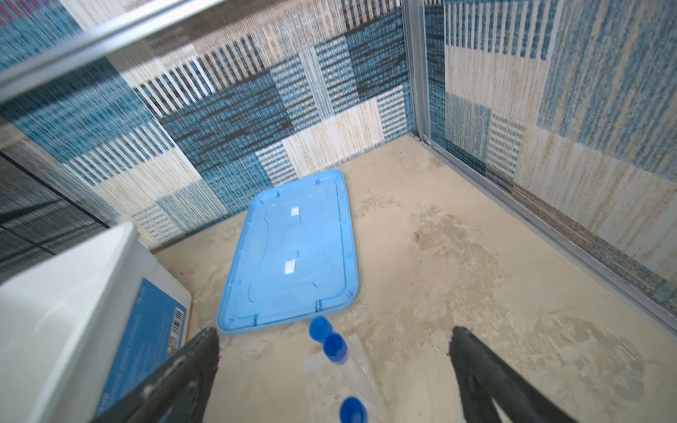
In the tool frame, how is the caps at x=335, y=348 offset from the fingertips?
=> 0.2 cm to the right, then 6.7 cm down, then 4.5 cm forward
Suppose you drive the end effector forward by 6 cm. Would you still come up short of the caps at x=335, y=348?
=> no
